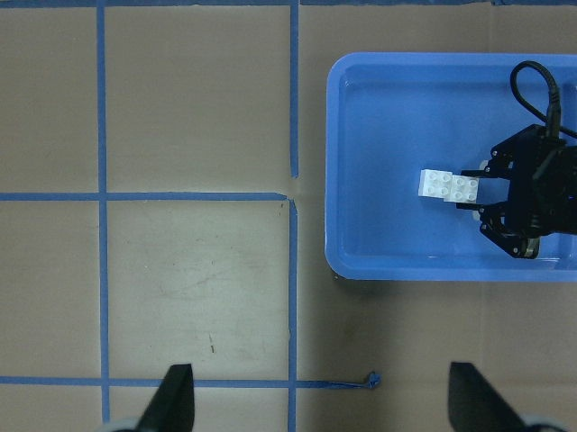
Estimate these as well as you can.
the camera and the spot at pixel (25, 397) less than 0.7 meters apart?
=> Yes.
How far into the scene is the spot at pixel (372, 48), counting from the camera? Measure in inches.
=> About 20.2 inches from the camera.
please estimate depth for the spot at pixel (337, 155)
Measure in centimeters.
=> Estimated at 51.6 centimeters.
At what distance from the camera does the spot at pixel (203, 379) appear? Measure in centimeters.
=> The camera is 54.0 centimeters from the spot at pixel (203, 379).
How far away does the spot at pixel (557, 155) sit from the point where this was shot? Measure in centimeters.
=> Estimated at 35.7 centimeters.
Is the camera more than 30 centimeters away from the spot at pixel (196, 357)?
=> Yes.
